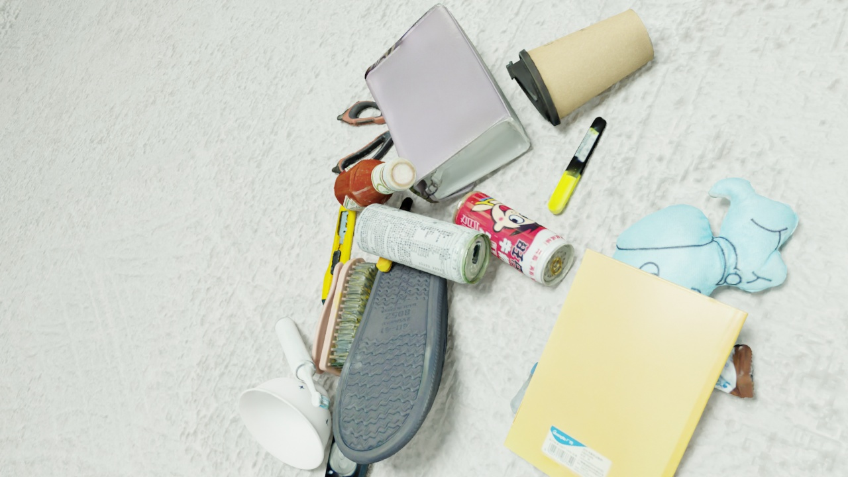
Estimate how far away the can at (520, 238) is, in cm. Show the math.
Edges: (459, 203), (568, 271)
Actual size across the line of sight ≈ 13.8 cm
Size in pixels = √((568 - 459)² + (271 - 203)²) = 128 px
Focal length ≈ 610 px
Distance = focal length · actual size / size in pixels = 610 · 13.8 / 128 = 65.8 cm
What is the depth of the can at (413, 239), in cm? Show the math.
Edges: (355, 221), (488, 263)
Actual size across the line of sight ≈ 15.1 cm
Size in pixels = √((488 - 355)² + (263 - 221)²) = 139 px
Distance = focal length · actual size / size in pixels = 610 · 15.1 / 139 = 66.3 cm
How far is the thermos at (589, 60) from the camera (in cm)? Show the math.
Edges: (527, 97), (641, 19)
Actual size across the line of sight ≈ 15.3 cm
Size in pixels = √((641 - 527)² + (97 - 19)²) = 138 px
Distance = focal length · actual size / size in pixels = 610 · 15.3 / 138 = 67.6 cm
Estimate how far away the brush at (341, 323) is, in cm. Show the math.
Edges: (360, 257), (322, 373)
Actual size across the line of sight ≈ 14.5 cm
Size in pixels = √((360 - 322)² + (373 - 257)²) = 122 px
Distance = focal length · actual size / size in pixels = 610 · 14.5 / 122 = 72.5 cm
